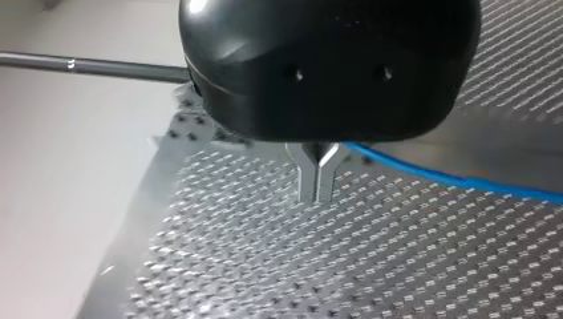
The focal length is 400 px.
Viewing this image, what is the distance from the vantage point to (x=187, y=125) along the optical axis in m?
0.58

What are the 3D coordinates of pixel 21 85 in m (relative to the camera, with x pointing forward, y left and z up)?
(0.721, 0.471, 0.154)

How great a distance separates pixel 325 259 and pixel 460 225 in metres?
0.15

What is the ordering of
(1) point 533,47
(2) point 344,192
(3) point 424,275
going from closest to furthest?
(3) point 424,275, (2) point 344,192, (1) point 533,47

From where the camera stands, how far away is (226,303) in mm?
428

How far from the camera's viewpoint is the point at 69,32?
786mm

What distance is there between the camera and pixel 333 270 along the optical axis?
434mm

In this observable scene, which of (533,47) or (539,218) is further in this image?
(533,47)

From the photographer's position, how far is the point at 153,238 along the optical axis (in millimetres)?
481

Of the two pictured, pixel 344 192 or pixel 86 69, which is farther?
pixel 86 69

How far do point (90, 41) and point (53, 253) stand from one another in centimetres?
43.4

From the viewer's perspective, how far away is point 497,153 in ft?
1.61

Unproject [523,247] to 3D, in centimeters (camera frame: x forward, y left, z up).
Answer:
(42.3, -24.8, -7.9)

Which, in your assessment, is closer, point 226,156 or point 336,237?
point 336,237

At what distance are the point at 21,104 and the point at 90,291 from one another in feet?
1.36

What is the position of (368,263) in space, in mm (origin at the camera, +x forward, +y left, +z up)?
(433, -88, -98)

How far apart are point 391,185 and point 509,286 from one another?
159mm

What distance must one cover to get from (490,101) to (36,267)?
0.62 meters

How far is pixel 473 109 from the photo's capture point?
0.53 m

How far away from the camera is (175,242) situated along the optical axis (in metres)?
0.47

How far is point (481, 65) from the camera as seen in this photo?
574 millimetres

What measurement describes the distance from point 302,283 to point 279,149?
0.602 ft

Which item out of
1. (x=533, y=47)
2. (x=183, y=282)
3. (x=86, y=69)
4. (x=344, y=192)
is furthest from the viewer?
(x=86, y=69)
